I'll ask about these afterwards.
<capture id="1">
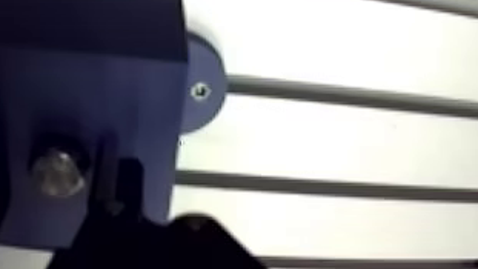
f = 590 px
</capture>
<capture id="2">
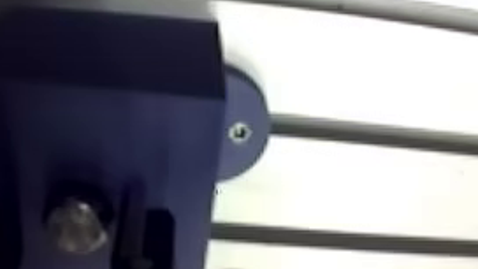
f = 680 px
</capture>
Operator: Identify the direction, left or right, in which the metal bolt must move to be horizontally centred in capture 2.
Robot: right
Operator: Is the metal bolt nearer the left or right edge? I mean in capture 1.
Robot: left
